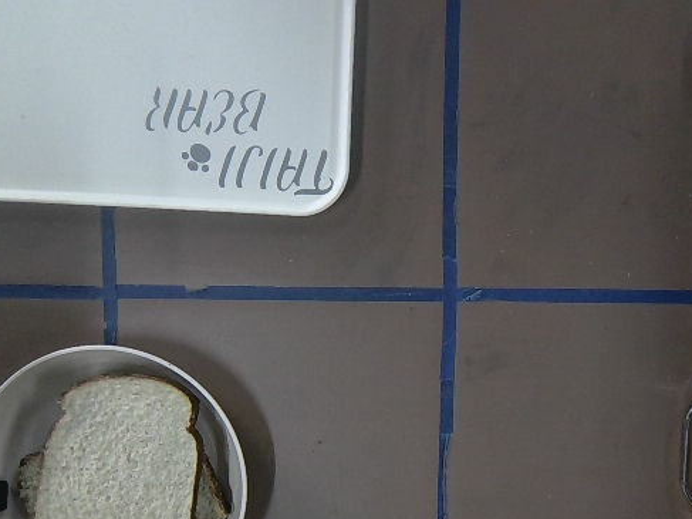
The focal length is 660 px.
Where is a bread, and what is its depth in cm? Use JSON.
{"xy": [121, 461], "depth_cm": 44.6}
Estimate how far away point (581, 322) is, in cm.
47.5
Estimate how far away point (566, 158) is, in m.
0.47
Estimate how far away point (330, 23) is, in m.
0.45
